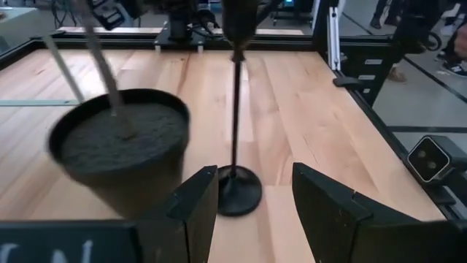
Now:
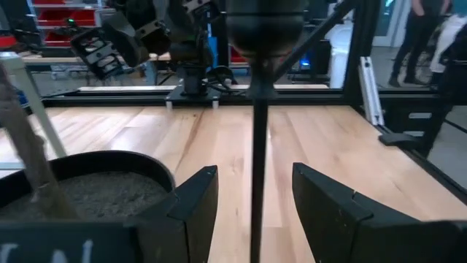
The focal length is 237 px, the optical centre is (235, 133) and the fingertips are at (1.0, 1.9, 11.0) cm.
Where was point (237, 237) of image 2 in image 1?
[222, 147]
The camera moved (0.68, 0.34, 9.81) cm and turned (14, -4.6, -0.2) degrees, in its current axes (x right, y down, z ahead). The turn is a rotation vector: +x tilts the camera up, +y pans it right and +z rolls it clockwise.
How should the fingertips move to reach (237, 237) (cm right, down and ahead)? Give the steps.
Match in image 1: (222, 147)
Lens distortion: small
Corrected for the turn = (222, 147) rotated by (-14, 4.6, 0.2) degrees = (241, 207)
Disparity in y = 207 - 237 = -30 px
Pixels from centre = 207 - 133 = 74 px
Depth = (focal length * move down - pixels from centre * move ahead) / disparity = (237 * 0.34 - 74 * 9.81) / (-30) = (80.58 - 725.94) / (-30) = -645.36 / (-30) = 21.5 cm
Right of the camera = (x - centre x) * depth / focal length = (237 - 235) * 21.5 / 237 = 0.2 cm
Down from the camera = (y - centre y) * depth / focal length = (237 - 133) * 21.5 / 237 = 9.4 cm
From the fingertips = (right, down, depth) - fingertips = (0.2, 9.4, 21.5) - (1.0, 1.9, 11.0) = (-0.8, 7.5, 10.5) cm
Between the fingers? no
